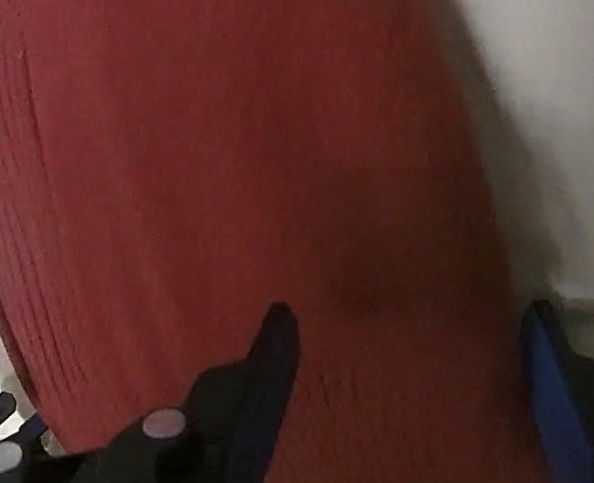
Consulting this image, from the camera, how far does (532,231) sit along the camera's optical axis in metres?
0.107

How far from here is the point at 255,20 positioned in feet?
0.460

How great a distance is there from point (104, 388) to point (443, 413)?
22.8 cm

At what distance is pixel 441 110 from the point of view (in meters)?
0.111

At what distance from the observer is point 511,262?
0.368 feet

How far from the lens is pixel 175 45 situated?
0.170 metres

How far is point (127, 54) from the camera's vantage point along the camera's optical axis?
0.195 m

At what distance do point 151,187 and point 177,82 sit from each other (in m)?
0.045

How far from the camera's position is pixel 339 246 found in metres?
0.141

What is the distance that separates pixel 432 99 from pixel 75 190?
205mm

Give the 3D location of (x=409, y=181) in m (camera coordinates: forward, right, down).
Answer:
(0.121, 0.025, -0.013)

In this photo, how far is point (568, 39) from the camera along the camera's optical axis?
8.9 centimetres

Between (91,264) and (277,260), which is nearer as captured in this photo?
(277,260)

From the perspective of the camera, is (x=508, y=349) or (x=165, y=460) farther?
(x=508, y=349)

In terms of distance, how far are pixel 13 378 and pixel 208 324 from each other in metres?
0.460

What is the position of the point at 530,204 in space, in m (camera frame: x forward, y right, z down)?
(0.105, 0.047, -0.007)

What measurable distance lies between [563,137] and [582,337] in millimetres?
44

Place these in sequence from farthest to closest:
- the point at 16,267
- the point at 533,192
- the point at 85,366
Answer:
the point at 16,267 → the point at 85,366 → the point at 533,192

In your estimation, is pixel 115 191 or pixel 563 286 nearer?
pixel 563 286

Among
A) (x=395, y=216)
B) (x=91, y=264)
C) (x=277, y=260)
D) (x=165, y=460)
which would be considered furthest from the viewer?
(x=91, y=264)

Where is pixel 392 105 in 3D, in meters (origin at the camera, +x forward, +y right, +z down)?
(0.118, 0.020, -0.029)

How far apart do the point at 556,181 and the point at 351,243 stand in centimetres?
5.4

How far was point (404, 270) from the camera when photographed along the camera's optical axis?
12.9 centimetres
